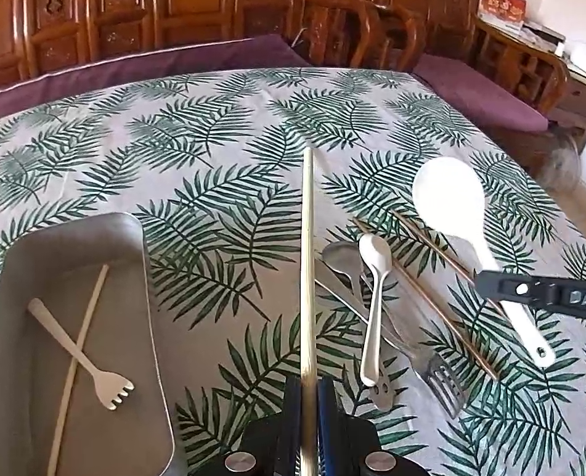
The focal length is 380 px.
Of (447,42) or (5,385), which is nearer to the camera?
(5,385)

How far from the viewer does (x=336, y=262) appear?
0.333m

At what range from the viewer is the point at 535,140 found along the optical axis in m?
1.087

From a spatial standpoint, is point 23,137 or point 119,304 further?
point 23,137

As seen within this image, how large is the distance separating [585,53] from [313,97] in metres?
1.642

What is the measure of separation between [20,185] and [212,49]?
85.6 centimetres

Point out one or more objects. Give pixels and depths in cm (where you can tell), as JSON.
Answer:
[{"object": "metal tray", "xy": [21, 385], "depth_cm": 20.7}, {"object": "pale chopstick", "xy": [308, 274]}, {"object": "leaf-print cloth", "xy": [216, 131], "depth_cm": 48.1}, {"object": "metal fork", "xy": [442, 382], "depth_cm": 26.1}, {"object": "pale fork", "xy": [109, 383], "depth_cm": 22.5}]

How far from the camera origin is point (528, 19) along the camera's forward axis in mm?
1424

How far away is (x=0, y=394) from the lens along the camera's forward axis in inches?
6.87

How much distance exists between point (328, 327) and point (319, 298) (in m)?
0.029

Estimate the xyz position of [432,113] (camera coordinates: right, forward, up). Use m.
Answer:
(0.244, 0.625, 0.231)

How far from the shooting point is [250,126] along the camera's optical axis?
1.638 feet

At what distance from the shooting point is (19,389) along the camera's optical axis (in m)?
0.202

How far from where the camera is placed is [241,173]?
419mm

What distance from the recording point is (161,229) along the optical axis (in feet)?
1.127

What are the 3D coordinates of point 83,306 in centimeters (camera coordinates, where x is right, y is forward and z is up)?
(-17.2, 27.3, -5.0)

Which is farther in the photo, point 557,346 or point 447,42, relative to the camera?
point 447,42

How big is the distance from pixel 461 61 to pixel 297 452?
1688 millimetres
